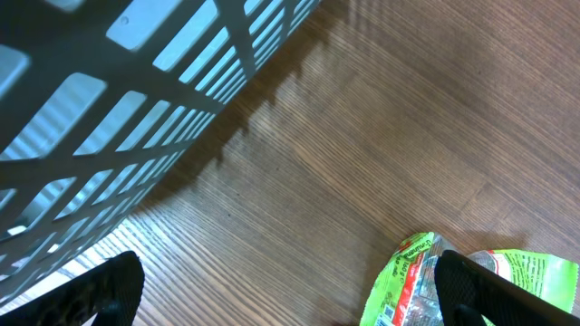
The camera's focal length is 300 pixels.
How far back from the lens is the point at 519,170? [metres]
0.284 metres
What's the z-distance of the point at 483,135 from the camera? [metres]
0.283 metres
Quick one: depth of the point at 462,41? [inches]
11.0 inches
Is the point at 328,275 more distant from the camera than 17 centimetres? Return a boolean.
true
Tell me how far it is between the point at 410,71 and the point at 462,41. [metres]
0.057 metres
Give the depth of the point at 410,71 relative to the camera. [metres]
0.281 metres
